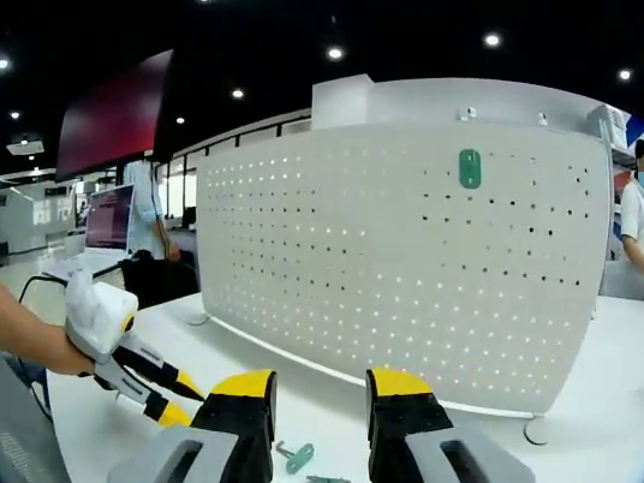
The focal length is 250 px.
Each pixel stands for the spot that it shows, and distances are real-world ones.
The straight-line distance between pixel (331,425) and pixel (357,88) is 296.7 cm.
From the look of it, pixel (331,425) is 25.7 cm from the camera.
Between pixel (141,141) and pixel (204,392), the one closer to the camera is pixel (204,392).
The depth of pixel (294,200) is 36.9 cm.
